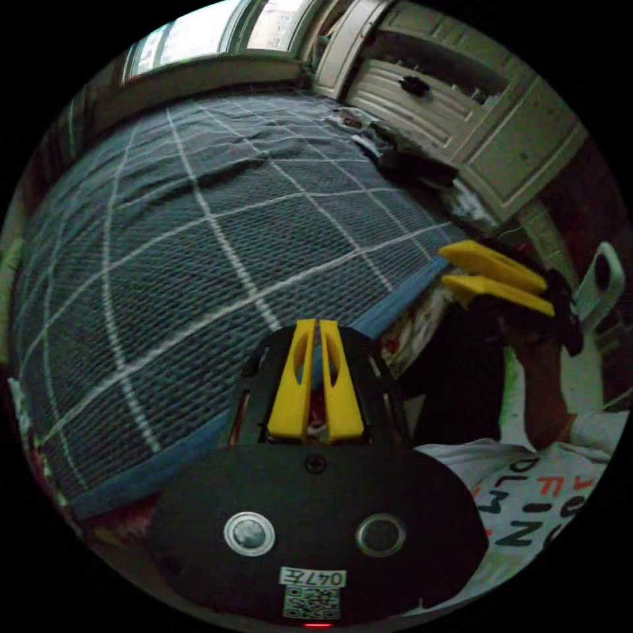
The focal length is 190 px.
Q1. Which object, the spot at (225, 328) or the dark checked bed cover at (198, 231), has more distance to the camera?
A1. The dark checked bed cover at (198, 231)

Q2. What's the extra depth of the spot at (270, 167) beyond the spot at (173, 339)?
A2. 161 mm

Q3. camera to the spot at (251, 244) distance pls
A3. 244 mm

